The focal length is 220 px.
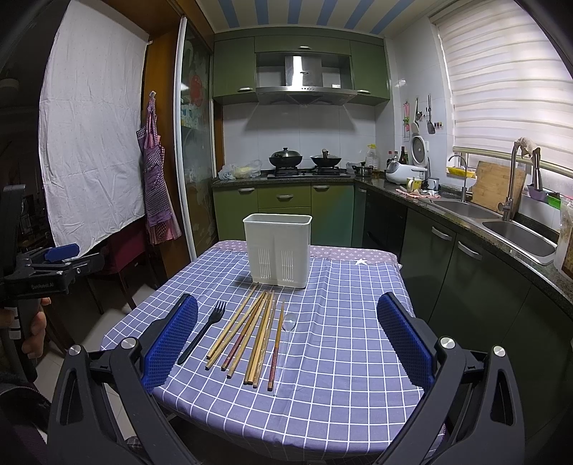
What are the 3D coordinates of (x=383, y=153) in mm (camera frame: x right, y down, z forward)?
(1061, -894, 2083)

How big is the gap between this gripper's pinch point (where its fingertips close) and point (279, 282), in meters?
0.384

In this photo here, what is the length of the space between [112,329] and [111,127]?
113.8 cm

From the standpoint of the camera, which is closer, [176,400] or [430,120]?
[176,400]

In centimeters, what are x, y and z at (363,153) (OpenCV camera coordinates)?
(90.8, -94.6, 229.4)

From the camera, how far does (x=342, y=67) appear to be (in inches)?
70.83

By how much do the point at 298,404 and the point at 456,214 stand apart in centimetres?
93.6

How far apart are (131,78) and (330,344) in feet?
5.592

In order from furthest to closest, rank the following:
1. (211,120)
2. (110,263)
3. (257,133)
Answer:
(257,133) > (211,120) > (110,263)

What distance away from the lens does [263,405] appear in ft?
0.760

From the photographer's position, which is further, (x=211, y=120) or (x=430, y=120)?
(x=211, y=120)

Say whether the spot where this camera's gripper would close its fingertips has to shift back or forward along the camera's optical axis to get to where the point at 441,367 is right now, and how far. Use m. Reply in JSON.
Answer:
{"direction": "back", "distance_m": 0.079}

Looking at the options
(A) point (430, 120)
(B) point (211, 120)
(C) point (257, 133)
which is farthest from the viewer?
(C) point (257, 133)

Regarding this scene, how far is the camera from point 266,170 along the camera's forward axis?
7.576ft

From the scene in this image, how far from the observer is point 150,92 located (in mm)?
1072

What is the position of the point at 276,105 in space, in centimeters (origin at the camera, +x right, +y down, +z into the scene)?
(-8.8, -141.7, 208.4)

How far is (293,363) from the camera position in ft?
0.995

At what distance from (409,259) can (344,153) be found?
1.635 meters

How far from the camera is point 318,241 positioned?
2089 millimetres

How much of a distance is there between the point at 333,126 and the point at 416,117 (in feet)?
3.122

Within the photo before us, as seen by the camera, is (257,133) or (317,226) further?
(257,133)

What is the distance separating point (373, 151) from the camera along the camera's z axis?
87.61 inches

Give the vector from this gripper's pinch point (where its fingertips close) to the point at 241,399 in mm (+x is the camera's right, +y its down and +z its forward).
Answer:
(-60, 188, 110)

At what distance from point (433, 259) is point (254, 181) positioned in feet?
4.906

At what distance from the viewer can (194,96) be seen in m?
1.383

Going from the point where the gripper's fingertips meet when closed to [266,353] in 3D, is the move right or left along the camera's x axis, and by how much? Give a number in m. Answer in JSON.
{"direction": "left", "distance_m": 0.030}

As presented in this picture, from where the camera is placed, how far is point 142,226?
4.574 feet
